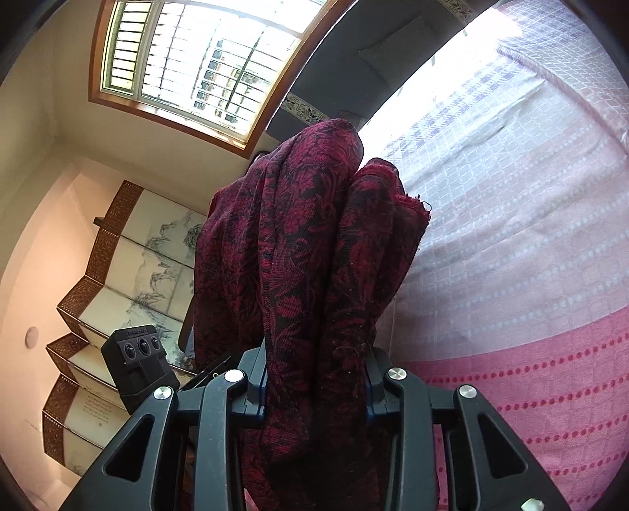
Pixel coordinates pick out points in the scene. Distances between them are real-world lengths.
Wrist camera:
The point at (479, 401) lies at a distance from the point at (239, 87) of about 1.93 m.
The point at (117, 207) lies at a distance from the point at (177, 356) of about 1.44 m.
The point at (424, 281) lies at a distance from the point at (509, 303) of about 0.07 m.
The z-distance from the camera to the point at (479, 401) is 0.06 m.
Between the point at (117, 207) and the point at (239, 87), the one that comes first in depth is the point at (239, 87).
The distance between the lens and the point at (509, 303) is 0.10 m.
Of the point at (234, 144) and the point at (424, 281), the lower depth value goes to the point at (424, 281).
